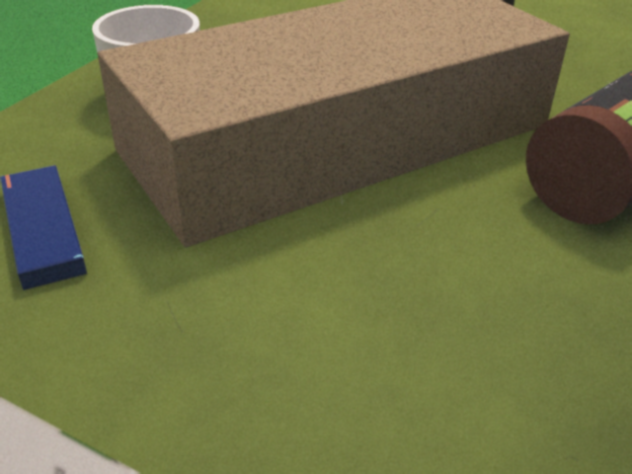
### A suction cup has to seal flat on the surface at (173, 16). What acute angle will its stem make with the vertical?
89 degrees

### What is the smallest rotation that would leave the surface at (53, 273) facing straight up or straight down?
90 degrees

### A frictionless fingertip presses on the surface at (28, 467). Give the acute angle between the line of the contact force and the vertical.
0 degrees

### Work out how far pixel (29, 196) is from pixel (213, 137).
11.3 centimetres

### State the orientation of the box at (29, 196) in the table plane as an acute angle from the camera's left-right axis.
66 degrees

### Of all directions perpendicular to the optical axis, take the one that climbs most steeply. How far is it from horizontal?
51 degrees

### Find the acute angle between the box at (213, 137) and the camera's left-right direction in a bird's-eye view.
31 degrees

